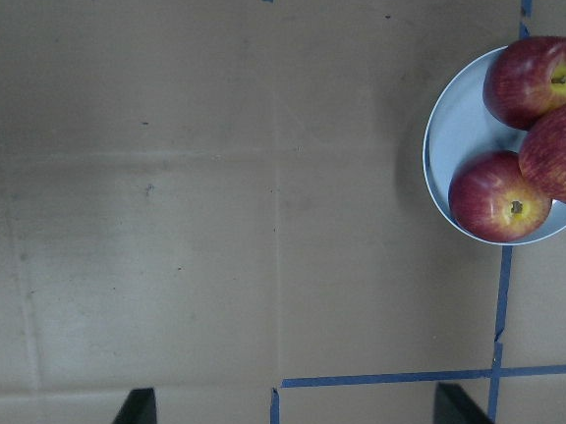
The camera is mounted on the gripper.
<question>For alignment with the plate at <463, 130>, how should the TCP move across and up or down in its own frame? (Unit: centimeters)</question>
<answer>Right by 18.0 cm, up by 13.0 cm.</answer>
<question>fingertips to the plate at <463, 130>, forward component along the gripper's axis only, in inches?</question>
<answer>11.0 in.</answer>
